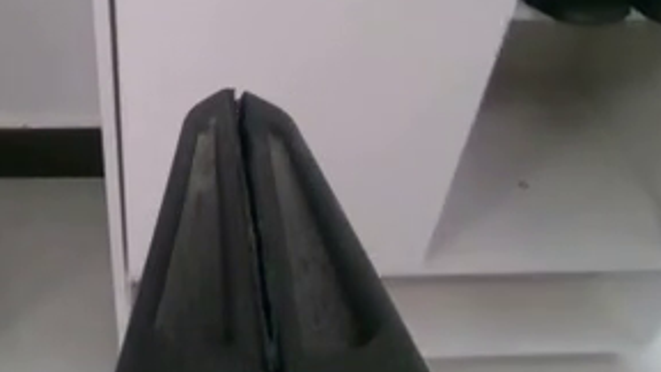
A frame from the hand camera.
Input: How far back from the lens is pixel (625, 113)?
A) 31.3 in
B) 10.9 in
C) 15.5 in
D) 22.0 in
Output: A
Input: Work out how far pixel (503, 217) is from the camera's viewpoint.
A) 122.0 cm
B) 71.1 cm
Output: B
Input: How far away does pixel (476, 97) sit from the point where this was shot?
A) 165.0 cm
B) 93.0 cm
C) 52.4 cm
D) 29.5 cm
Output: C
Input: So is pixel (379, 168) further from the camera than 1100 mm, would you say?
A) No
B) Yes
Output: A
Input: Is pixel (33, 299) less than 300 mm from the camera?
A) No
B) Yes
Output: A
